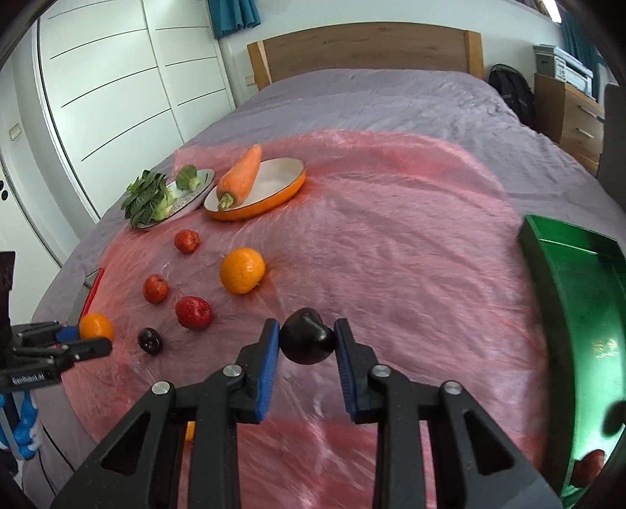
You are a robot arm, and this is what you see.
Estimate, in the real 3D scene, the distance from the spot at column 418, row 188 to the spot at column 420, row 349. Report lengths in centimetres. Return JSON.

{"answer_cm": 21.2}

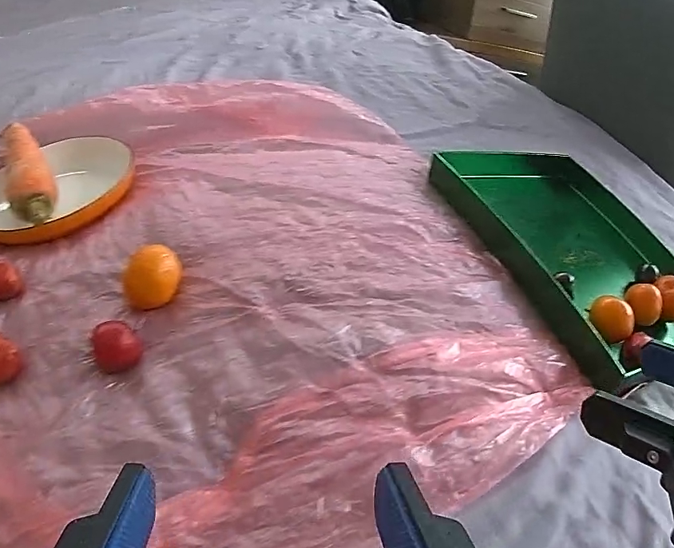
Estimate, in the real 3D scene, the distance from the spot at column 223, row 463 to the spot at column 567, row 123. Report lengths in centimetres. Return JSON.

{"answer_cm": 77.5}

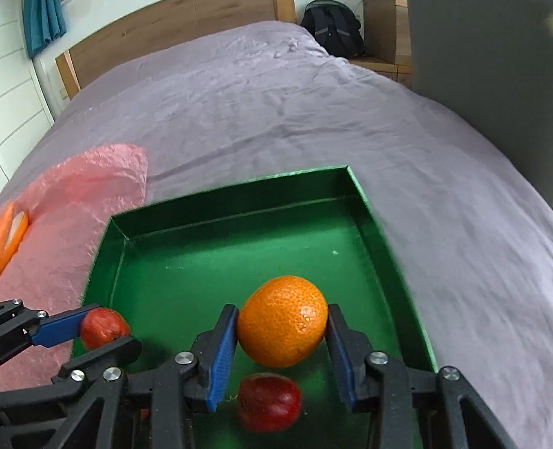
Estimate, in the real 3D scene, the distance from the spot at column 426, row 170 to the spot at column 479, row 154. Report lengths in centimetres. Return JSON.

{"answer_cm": 10.6}

